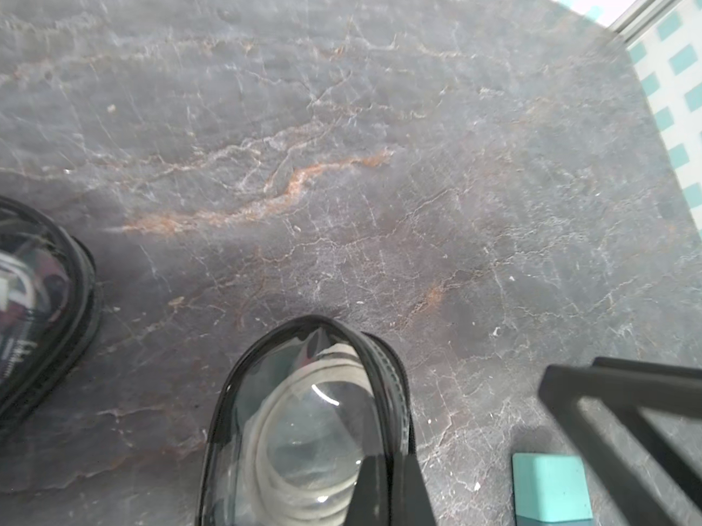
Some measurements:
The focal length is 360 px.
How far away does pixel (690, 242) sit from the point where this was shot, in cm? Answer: 40.7 centimeters
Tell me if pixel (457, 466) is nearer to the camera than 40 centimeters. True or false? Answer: True
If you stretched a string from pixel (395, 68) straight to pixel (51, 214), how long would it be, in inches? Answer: 9.8 inches
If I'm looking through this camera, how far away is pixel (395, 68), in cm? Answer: 30.2 centimeters
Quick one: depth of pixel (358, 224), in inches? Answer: 9.5 inches
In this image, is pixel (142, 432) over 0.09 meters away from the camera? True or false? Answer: True
